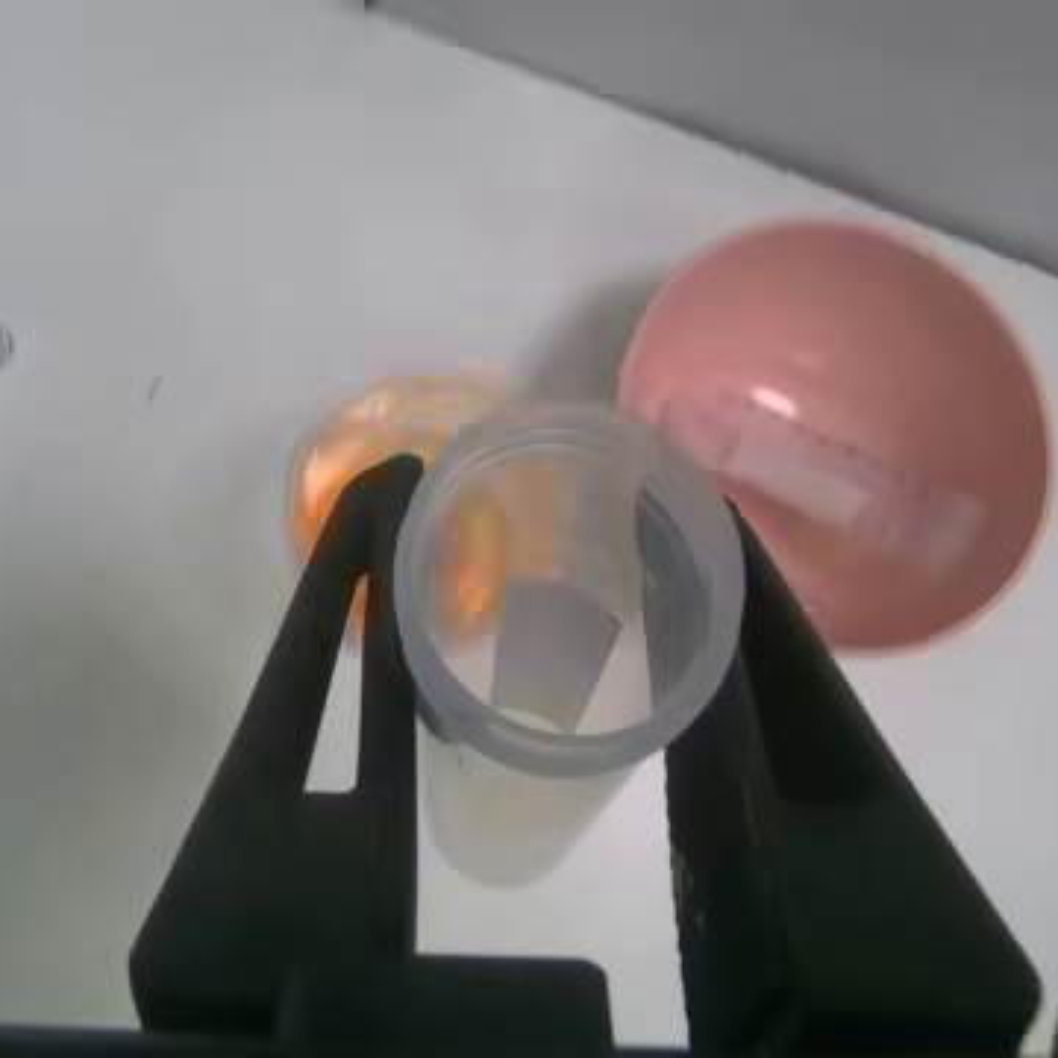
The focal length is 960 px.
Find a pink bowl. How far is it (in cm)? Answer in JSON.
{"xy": [827, 368], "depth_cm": 36.4}
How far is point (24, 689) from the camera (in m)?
0.342
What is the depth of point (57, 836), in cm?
33.5
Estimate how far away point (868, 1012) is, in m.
0.064
